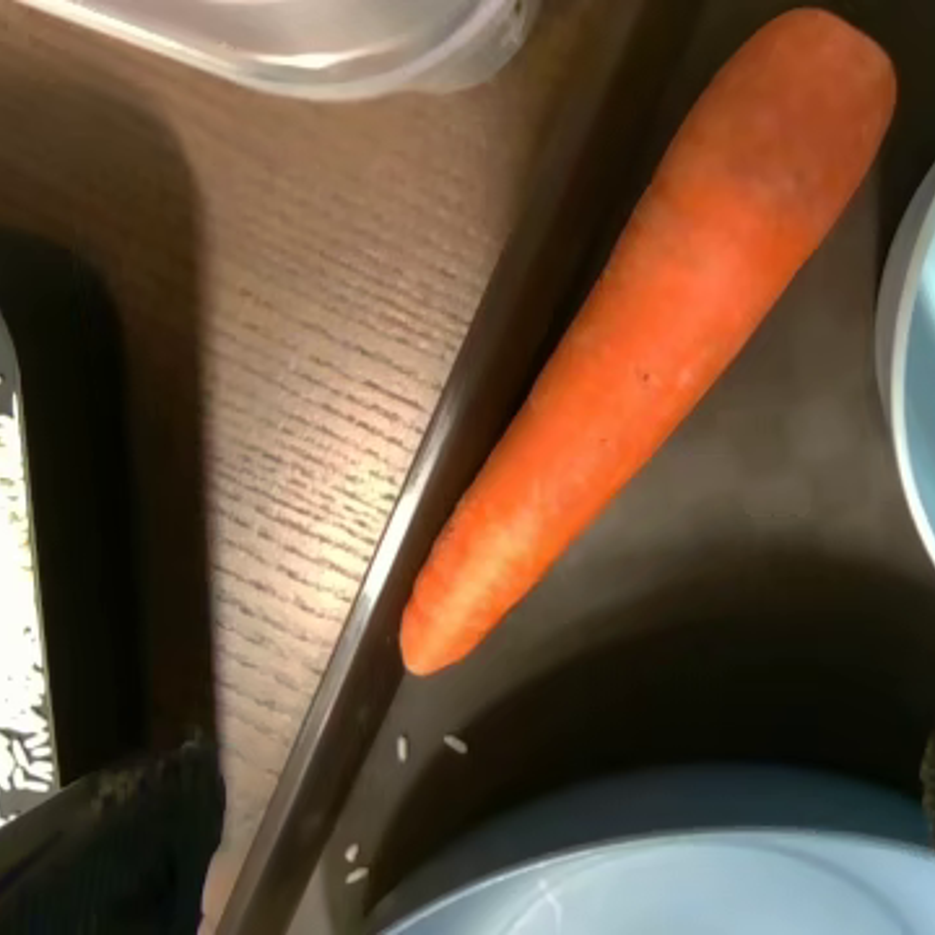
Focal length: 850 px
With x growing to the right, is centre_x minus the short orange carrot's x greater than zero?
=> no
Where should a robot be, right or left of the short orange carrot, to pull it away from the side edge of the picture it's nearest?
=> left
